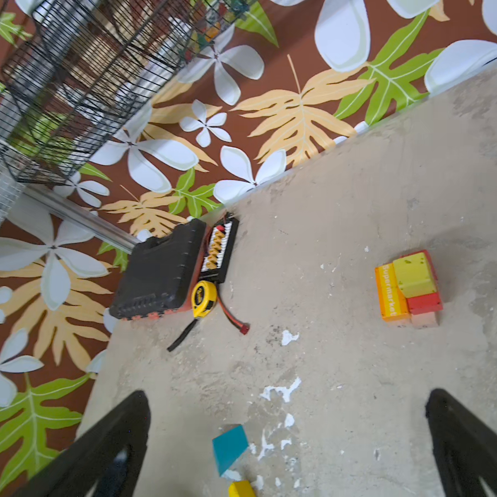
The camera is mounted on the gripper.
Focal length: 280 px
Looking at this image, is the gripper to the left of the orange block at (393,304)? Yes.
Would the yellow-green block at (413,268) need to be nudged right or left to be horizontally centred in the image? left
Moving 8 centimeters along the pointing direction, do the gripper's fingertips overshoot the orange block at (393,304)? No.
